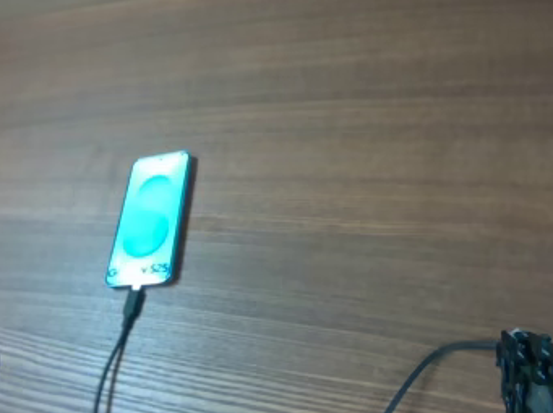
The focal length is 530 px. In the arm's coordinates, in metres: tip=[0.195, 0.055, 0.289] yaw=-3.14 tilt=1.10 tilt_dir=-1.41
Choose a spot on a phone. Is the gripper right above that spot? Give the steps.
Phone: pixel (146, 245)
Spot straight below the gripper: below the picture
Gap right in the picture: about -0.197 m
Gap up in the picture: about 0.208 m
Picture right, in the arm's axes = (cos(yaw), sin(yaw)) = (cos(-3.14), sin(-3.14)) = (-1.000, -0.002)
Picture up, in the arm's axes = (-sin(yaw), cos(yaw)) = (0.002, -1.000)
Move = gap right * picture right + gap up * picture up = -0.197 * (-1.000, -0.002) + 0.208 * (0.002, -1.000) = (0.197, -0.208) m
New position = tip + move = (0.195, 0.055) + (0.197, -0.208) = (0.392, -0.153) m
Length of the move = sqrt(0.197^2 + (-0.208)^2) = 0.286 m
Lined up (within 0.02 m)? 0.286 >= 0.02, so no
